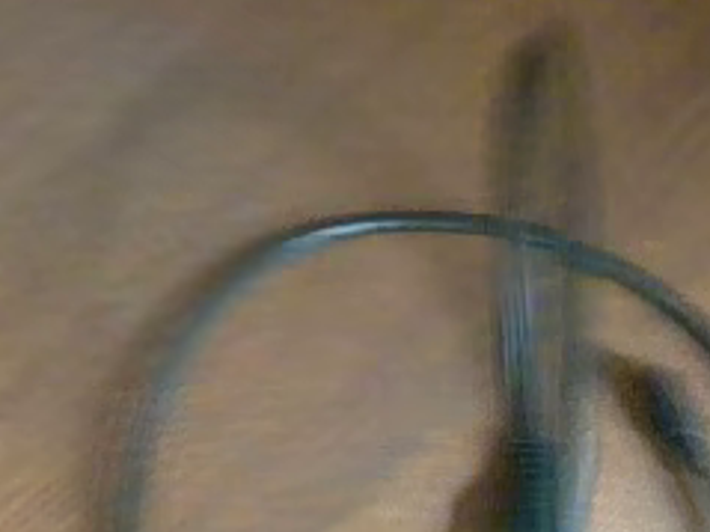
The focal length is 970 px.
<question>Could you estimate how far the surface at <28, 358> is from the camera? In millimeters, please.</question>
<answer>265 mm</answer>
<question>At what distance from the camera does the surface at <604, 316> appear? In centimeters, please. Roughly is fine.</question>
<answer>28 cm</answer>
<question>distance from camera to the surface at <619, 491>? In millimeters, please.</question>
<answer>264 mm</answer>
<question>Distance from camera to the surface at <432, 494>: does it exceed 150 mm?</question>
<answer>Yes</answer>
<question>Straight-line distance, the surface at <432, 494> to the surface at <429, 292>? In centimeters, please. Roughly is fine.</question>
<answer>6 cm</answer>
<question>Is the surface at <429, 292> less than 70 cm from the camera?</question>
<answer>Yes</answer>
